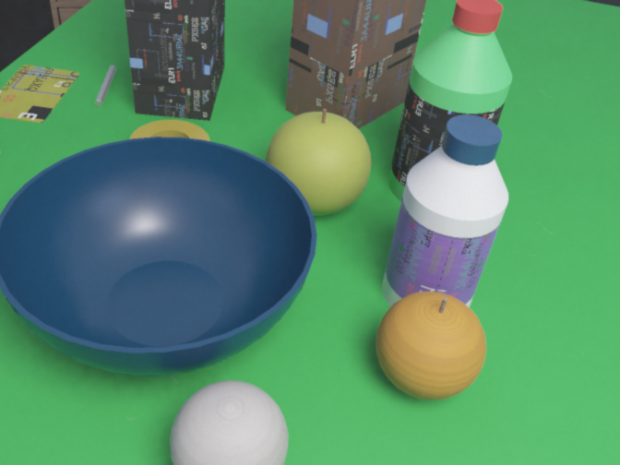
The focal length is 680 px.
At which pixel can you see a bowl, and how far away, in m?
(154,254), 0.451 m

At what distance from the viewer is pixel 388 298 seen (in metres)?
0.44

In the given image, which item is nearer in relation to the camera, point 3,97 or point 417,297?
point 417,297

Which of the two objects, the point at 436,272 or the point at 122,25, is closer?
the point at 436,272

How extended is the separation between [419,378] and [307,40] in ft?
1.00

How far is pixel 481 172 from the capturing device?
370 mm

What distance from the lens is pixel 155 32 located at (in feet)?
1.74

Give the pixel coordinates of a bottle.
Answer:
(451, 85)

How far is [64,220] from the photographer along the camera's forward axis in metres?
0.42

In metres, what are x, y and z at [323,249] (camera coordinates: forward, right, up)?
(0.477, 0.009, -0.012)

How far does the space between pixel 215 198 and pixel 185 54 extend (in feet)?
0.49

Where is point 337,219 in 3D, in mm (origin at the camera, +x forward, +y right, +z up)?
(503, 20, 10)

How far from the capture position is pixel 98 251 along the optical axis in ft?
1.43

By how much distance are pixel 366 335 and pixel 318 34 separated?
250mm

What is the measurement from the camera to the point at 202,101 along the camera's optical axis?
1.873ft

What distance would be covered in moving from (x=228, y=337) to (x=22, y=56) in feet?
1.45

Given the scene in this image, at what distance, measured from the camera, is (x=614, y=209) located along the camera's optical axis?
54.1 centimetres

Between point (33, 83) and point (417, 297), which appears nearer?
point (417, 297)

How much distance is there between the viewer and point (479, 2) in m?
0.45
